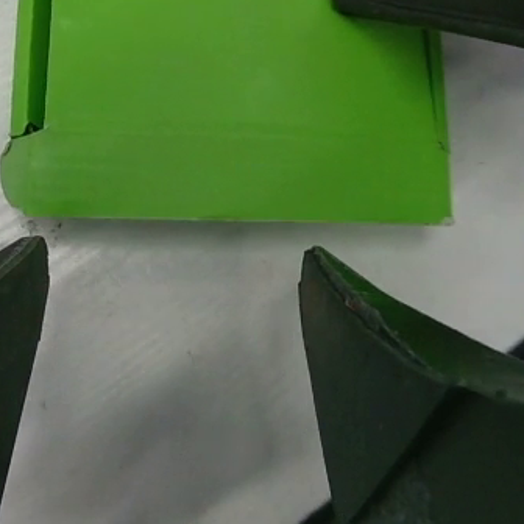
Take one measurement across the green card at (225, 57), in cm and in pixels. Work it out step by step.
True size ~ 12.8 cm
Edge pixels: (15, 52), (440, 63)
Apparent size = sqrt((440 - 15)**2 + (63 - 52)**2) = 425 px
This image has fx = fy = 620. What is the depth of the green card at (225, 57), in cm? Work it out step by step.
Distance from the camera = focal length * true size / apparent size = 620 * 12.8 / 425 = 18.7 cm
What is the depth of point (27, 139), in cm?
16.7
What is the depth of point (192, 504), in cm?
17.7
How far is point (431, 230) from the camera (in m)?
0.207
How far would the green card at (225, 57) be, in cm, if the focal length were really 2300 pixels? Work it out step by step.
Distance from the camera = focal length * true size / apparent size = 2300 * 12.8 / 425 = 69.3 cm
